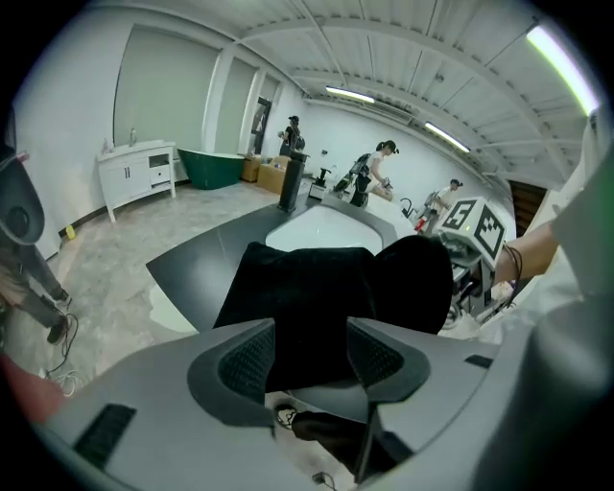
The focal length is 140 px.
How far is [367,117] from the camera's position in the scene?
3199 mm

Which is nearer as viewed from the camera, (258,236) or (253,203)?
(258,236)

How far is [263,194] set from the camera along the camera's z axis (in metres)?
2.53

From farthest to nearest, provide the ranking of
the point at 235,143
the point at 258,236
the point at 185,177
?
the point at 235,143 → the point at 185,177 → the point at 258,236

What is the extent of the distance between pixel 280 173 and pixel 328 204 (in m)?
2.32

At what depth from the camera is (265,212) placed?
412 mm

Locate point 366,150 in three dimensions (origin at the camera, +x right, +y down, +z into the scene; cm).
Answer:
(165.5, -288.6, 367.6)

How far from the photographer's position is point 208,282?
0.19 metres

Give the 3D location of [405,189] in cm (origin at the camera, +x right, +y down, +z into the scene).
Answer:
(281.7, -171.8, 368.5)

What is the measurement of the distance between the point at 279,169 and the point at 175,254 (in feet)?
9.29

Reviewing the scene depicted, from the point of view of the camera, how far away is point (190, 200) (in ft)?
5.52

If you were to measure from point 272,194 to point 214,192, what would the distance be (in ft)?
3.45

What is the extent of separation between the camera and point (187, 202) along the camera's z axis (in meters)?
1.63

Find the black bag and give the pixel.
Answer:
(326, 283)

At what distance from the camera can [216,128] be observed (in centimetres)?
198.3

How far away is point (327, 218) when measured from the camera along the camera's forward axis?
0.56 m

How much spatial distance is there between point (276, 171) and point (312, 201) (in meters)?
2.37

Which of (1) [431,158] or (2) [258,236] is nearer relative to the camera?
(2) [258,236]
